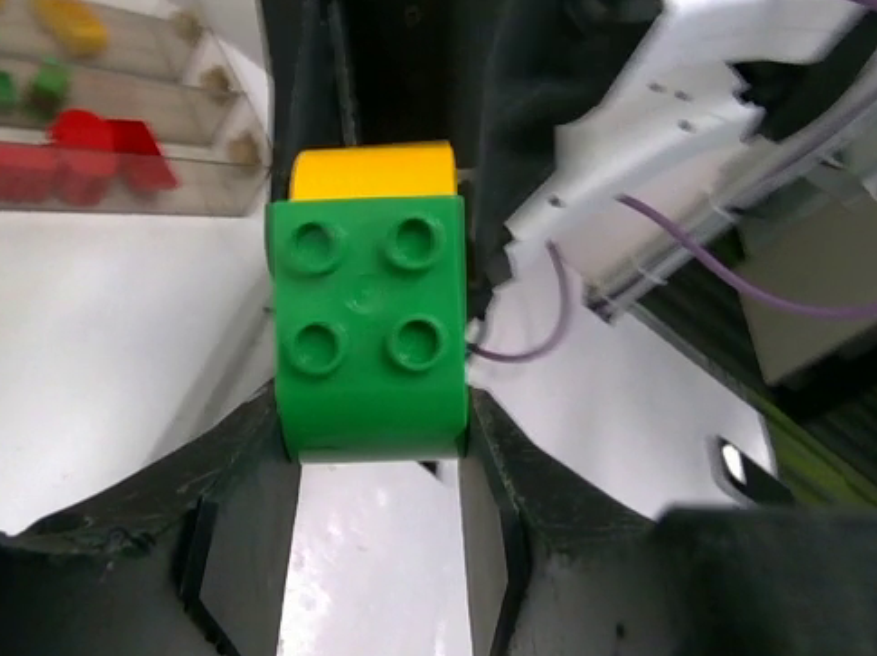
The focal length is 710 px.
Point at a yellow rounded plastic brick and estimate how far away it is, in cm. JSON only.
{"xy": [364, 170], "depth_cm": 13.5}
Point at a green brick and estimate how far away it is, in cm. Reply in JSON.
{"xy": [367, 270], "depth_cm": 12.4}
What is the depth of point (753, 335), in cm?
377.0
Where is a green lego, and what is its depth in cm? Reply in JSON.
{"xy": [47, 93], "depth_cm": 49.9}
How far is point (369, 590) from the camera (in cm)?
45.0
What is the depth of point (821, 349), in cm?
333.1
